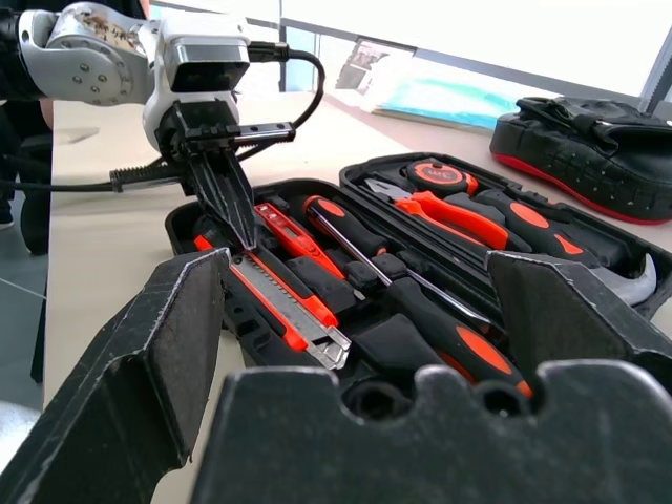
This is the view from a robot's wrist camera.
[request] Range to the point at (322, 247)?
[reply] around 28.7 centimeters
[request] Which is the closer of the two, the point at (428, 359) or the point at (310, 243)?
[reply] the point at (428, 359)
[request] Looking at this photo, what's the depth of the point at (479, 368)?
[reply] around 19.4 centimeters
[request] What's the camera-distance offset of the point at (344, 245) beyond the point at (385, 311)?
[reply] around 4.0 centimeters
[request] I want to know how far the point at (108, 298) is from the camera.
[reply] around 24.6 centimeters
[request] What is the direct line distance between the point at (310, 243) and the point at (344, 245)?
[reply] around 2.3 centimeters
